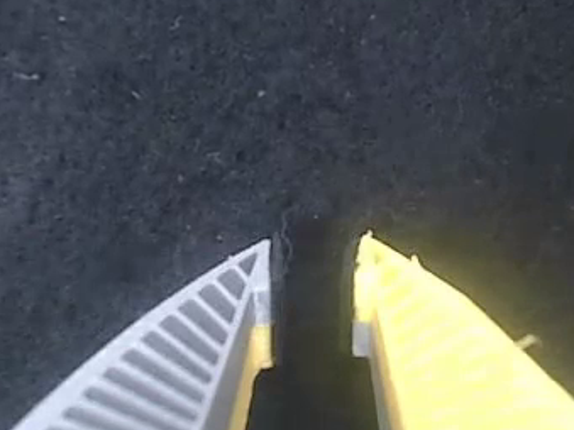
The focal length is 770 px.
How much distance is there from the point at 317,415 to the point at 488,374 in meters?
0.052

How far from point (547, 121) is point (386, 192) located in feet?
0.101

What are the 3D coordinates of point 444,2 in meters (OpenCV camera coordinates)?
(0.026, -0.036, 0.126)

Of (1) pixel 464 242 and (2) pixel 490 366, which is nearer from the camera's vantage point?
(2) pixel 490 366

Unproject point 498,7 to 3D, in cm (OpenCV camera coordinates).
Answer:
(3.6, -3.5, 12.7)

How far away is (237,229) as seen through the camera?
5.15 inches

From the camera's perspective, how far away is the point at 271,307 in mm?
128

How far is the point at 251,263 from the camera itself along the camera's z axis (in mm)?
126

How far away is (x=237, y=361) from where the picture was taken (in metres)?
0.111

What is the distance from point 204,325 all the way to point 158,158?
0.031m

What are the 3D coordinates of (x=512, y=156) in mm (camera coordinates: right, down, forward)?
(39, -10, 131)

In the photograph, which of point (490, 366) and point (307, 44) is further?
point (307, 44)

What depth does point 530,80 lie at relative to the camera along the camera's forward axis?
12.9 centimetres

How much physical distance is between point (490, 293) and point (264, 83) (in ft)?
0.176

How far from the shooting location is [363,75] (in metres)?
0.128

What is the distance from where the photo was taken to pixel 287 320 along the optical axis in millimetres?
134

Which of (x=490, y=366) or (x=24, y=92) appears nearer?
(x=490, y=366)

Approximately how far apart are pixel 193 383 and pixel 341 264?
4.0 centimetres

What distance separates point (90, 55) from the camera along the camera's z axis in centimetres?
12.5

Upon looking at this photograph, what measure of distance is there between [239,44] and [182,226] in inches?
1.24

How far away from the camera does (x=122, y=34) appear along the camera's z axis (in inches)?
4.92
